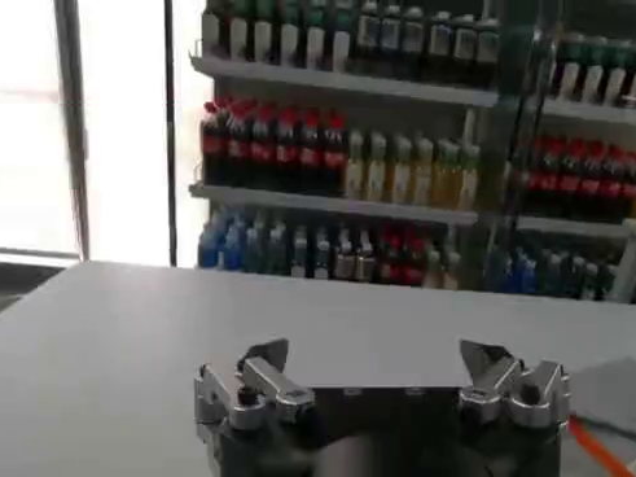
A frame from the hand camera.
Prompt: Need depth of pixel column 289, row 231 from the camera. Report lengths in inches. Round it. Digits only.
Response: 58

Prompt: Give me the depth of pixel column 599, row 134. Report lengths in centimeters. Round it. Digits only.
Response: 155

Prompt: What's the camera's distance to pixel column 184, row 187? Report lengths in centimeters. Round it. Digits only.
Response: 194

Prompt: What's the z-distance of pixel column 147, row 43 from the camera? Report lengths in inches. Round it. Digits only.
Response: 70

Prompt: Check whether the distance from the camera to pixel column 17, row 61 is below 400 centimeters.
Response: yes

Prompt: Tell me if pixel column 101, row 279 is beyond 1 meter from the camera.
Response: no

